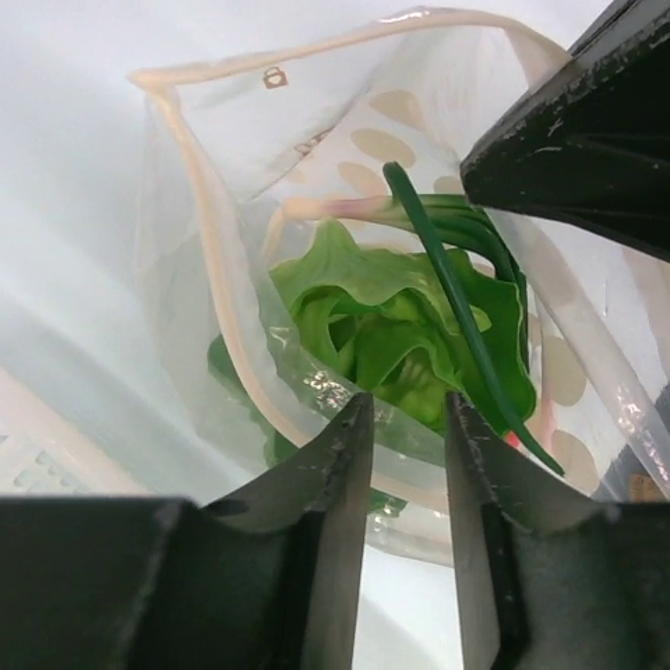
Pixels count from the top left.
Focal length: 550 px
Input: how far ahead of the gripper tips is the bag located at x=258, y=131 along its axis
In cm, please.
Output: 23.3 cm
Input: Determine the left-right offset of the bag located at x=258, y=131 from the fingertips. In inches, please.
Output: Left 3.7 in
